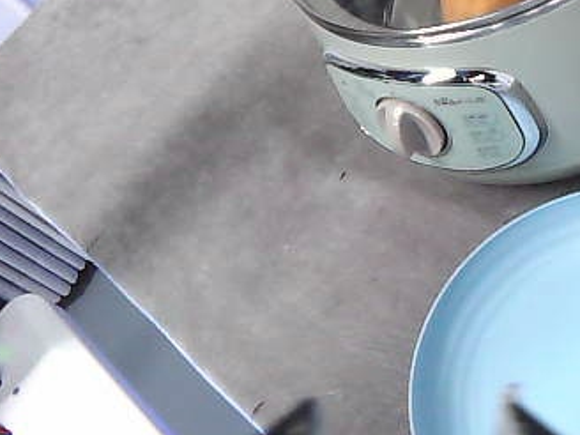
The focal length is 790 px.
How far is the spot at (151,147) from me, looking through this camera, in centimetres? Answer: 64.6
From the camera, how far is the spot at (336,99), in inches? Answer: 22.2
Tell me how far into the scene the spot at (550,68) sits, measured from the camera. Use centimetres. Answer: 34.4
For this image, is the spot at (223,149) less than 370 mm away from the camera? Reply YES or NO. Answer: NO
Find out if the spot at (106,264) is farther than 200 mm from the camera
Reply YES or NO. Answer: YES
